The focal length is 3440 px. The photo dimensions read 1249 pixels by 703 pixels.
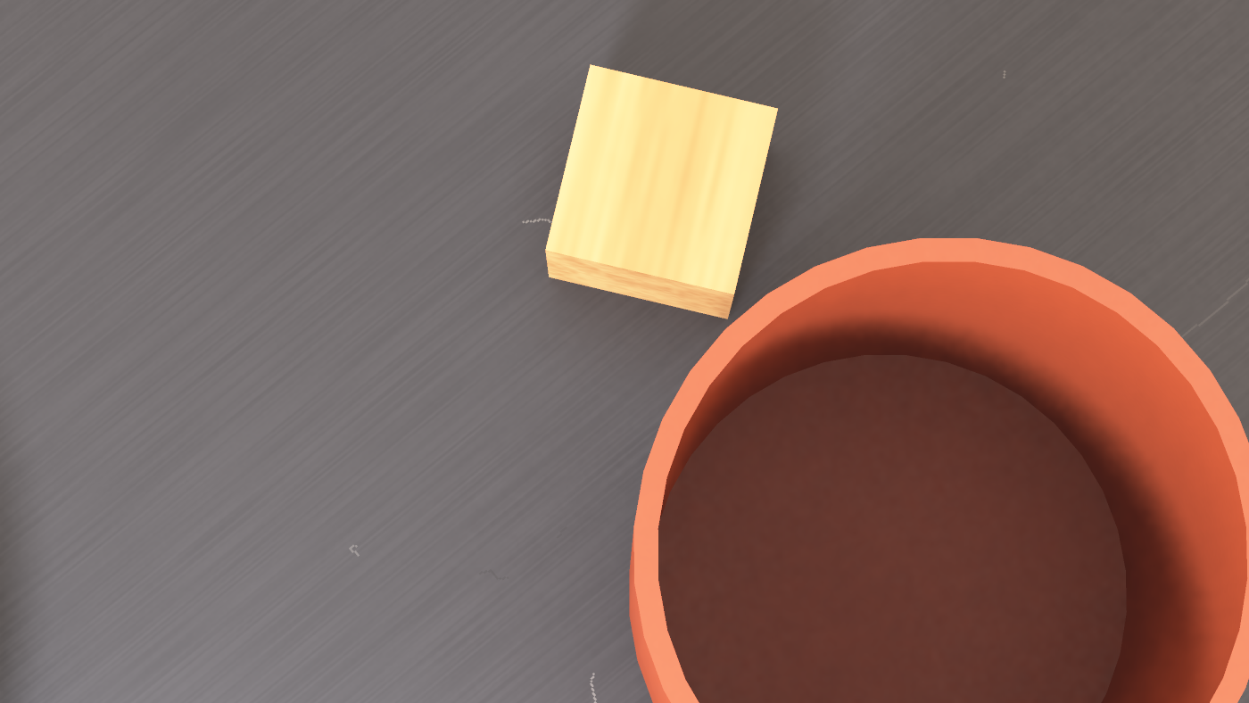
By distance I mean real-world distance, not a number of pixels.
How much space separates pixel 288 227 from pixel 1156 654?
150 mm

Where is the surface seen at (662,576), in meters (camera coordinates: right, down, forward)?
(0.006, 0.034, 0.525)

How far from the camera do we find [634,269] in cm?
50.5

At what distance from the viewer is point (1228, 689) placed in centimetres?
42.3

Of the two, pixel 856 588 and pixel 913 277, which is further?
pixel 856 588

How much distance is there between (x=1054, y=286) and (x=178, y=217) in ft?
0.527

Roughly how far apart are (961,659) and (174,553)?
4.79 inches

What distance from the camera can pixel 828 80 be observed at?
0.538 m

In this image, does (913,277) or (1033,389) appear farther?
(1033,389)

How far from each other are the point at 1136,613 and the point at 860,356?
5.8cm

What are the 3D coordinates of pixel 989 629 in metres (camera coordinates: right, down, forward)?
(0.056, 0.042, 0.524)

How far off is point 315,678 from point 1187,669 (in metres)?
0.142

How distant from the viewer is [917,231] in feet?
1.756

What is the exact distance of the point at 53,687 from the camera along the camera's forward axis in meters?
0.526

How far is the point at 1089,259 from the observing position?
0.535 meters

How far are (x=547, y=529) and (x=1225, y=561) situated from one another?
0.126 metres

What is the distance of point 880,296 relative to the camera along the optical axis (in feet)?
1.501

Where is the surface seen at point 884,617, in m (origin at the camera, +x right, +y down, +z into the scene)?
(0.040, 0.041, 0.524)

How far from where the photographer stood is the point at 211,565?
52.9 cm

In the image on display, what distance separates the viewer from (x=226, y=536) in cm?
52.9

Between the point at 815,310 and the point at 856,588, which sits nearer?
the point at 815,310
